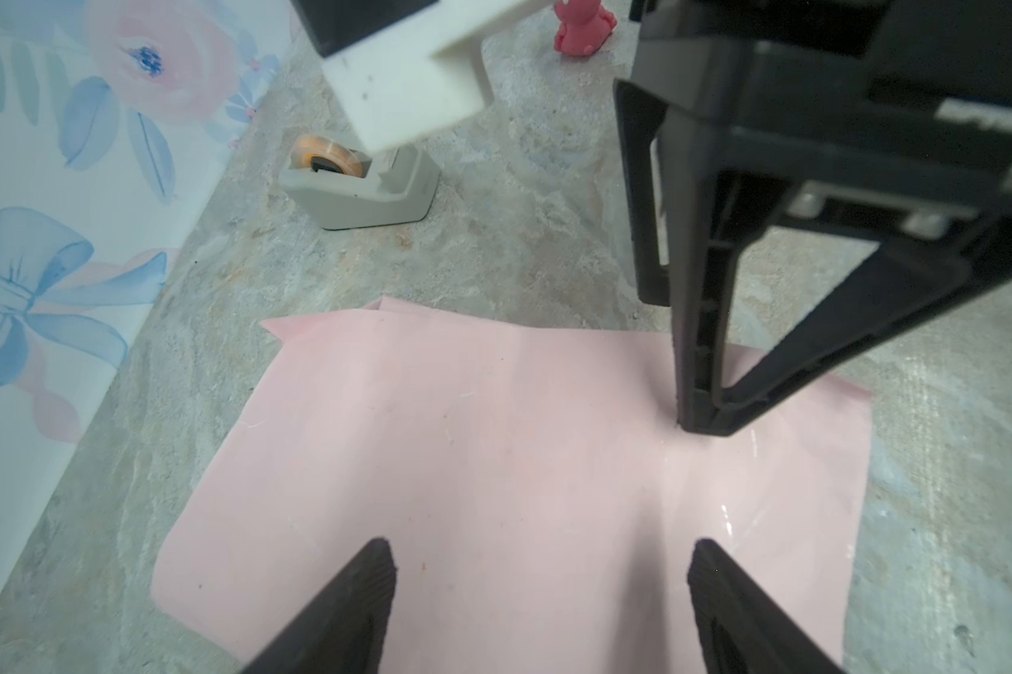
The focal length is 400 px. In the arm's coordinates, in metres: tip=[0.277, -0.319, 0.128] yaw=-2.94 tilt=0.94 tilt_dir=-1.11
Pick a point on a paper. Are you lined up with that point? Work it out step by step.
Paper: at (476, 440)
Going straight down, the gripper lands at: (589, 544)
Error right in the picture: about -0.042 m
Error up in the picture: about 0.032 m
Picture right, in the arm's axes = (cos(yaw), sin(yaw)) = (cos(-2.94), sin(-2.94)) = (-0.980, -0.200)
Picture up, in the arm's axes = (-sin(yaw), cos(yaw)) = (0.200, -0.980)
Move = error right * picture right + error up * picture up = -0.042 * (-0.980, -0.200) + 0.032 * (0.200, -0.980) = (0.048, -0.023) m
Goal = tip + move = (0.277, -0.319) + (0.048, -0.023) = (0.325, -0.342) m
Length of the move = sqrt(0.048^2 + (-0.023)^2) = 0.053 m
Lined up (within 0.02 m)? 0.053 >= 0.02, so no
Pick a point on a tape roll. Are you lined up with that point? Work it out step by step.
Tape roll: at (312, 147)
Going straight down, the gripper lands at: (589, 544)
Error right in the picture: about -0.203 m
Error up in the picture: about 0.245 m
Picture right, in the arm's axes = (cos(yaw), sin(yaw)) = (cos(-2.94), sin(-2.94)) = (-0.980, -0.200)
Picture up, in the arm's axes = (-sin(yaw), cos(yaw)) = (0.200, -0.980)
Move = error right * picture right + error up * picture up = -0.203 * (-0.980, -0.200) + 0.245 * (0.200, -0.980) = (0.248, -0.199) m
Goal = tip + move = (0.277, -0.319) + (0.248, -0.199) = (0.525, -0.518) m
Length of the move = sqrt(0.248^2 + (-0.199)^2) = 0.318 m
Lined up (within 0.02 m)? 0.318 >= 0.02, so no
